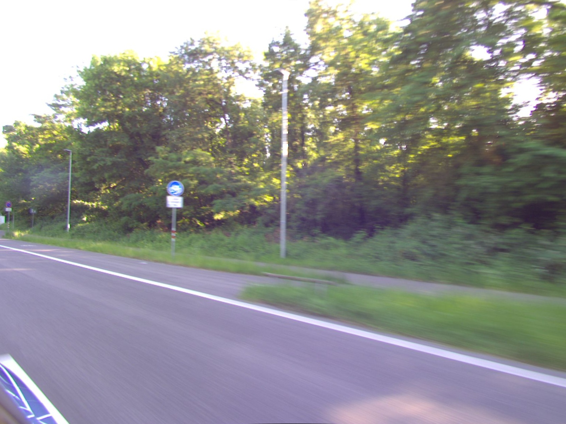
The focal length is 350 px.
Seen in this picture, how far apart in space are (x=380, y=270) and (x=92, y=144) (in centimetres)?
2518

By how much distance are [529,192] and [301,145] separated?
14.9 meters

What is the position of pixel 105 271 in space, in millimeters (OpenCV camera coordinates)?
(-5628, 1843, 11477)

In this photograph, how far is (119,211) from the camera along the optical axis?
30072 millimetres

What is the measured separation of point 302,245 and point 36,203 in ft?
133

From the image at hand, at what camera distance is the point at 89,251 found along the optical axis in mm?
19683

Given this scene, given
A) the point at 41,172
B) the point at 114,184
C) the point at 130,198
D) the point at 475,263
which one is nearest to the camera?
the point at 475,263

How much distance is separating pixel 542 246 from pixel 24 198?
59.7 meters

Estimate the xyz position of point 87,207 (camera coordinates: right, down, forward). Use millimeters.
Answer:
(-23353, -469, 43196)

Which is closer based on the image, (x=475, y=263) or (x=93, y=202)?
(x=475, y=263)

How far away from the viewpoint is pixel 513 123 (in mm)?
11163

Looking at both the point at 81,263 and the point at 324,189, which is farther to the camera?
the point at 324,189

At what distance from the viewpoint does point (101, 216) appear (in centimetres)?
3710

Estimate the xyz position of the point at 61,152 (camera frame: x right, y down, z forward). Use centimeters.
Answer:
(-2588, -683, 4234)

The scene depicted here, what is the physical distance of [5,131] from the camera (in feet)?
210

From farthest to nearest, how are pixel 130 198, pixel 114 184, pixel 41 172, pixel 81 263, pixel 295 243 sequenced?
1. pixel 41 172
2. pixel 114 184
3. pixel 130 198
4. pixel 295 243
5. pixel 81 263

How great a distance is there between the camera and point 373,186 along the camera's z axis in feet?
61.5

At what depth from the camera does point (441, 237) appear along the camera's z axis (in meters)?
12.2

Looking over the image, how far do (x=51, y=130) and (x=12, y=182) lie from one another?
34.5 feet

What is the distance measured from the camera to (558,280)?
944cm

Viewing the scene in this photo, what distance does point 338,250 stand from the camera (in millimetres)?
15214

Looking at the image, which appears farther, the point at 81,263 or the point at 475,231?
the point at 81,263

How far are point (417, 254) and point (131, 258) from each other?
1216 cm
